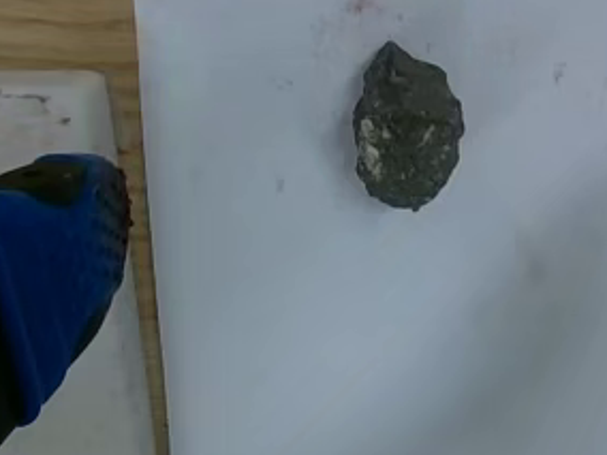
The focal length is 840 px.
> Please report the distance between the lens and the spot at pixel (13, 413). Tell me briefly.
Along the camera's viewing axis, the spot at pixel (13, 413) is 9.7 centimetres out.
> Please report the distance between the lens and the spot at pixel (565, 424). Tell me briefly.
Along the camera's viewing axis, the spot at pixel (565, 424) is 19.1 centimetres out.
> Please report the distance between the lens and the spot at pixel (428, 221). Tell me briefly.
Along the camera's viewing axis, the spot at pixel (428, 221) is 17.2 centimetres out.
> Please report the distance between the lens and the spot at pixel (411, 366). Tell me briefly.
Along the camera's viewing axis, the spot at pixel (411, 366) is 18.6 centimetres out.
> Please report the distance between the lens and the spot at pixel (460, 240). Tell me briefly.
Along the camera's viewing axis, the spot at pixel (460, 240) is 17.3 centimetres out.
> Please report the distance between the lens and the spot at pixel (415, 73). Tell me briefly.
Along the camera's viewing axis, the spot at pixel (415, 73) is 14.8 centimetres out.
